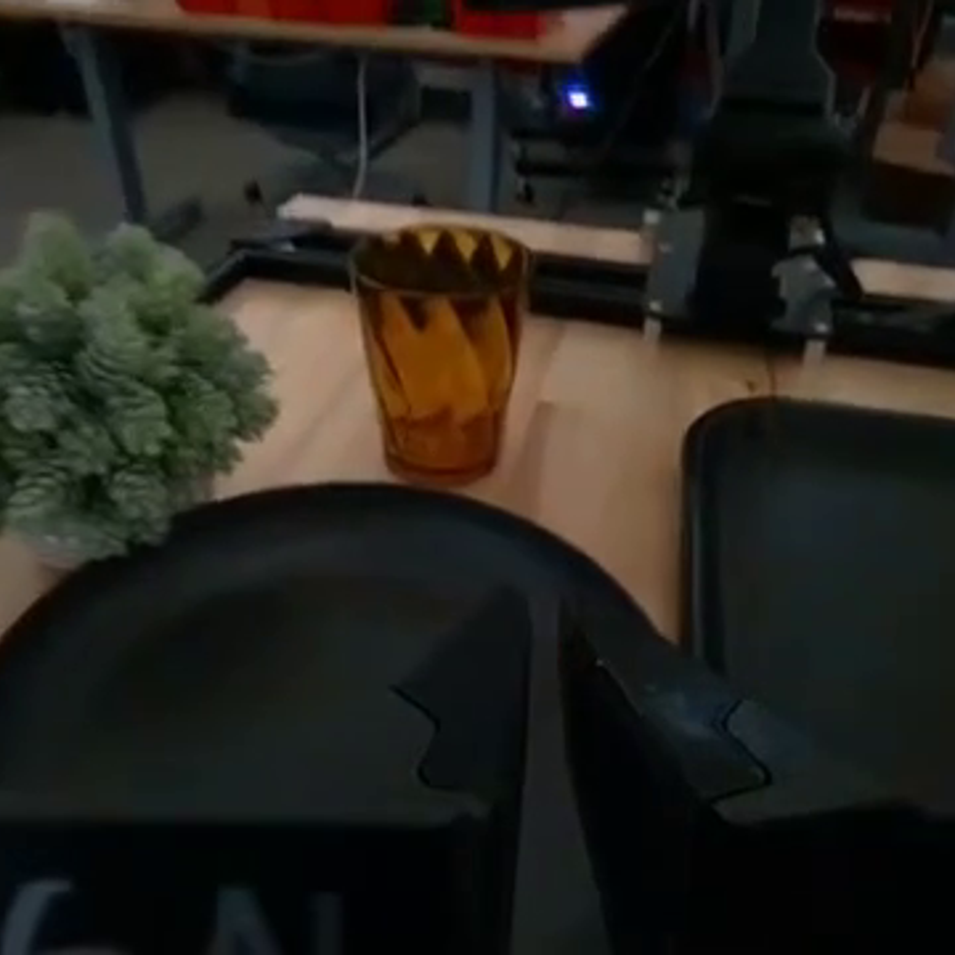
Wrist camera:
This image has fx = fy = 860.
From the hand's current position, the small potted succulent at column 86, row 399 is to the left.
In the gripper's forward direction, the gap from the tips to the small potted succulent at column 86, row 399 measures 20.9 cm.
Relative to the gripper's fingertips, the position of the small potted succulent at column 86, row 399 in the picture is higher.
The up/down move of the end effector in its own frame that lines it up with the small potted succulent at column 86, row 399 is 2.2 cm down.
